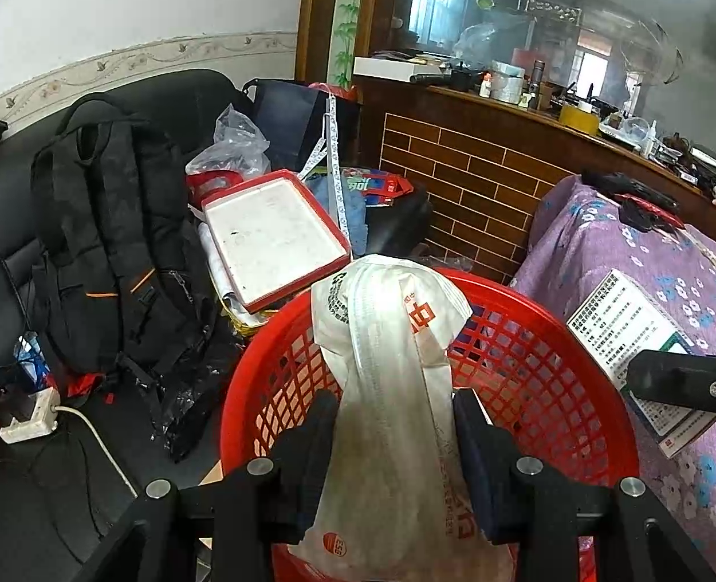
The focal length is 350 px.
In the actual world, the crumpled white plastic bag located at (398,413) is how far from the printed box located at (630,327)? 0.098 meters.
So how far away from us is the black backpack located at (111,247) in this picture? 0.479 meters.
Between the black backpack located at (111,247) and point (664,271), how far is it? 0.838 meters.
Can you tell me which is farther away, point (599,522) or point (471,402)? Point (471,402).
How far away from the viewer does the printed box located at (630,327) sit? 0.107 meters.
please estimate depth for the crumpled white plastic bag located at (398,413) 0.093 meters.
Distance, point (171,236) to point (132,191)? 0.112 meters.
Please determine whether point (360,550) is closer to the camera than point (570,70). Yes.
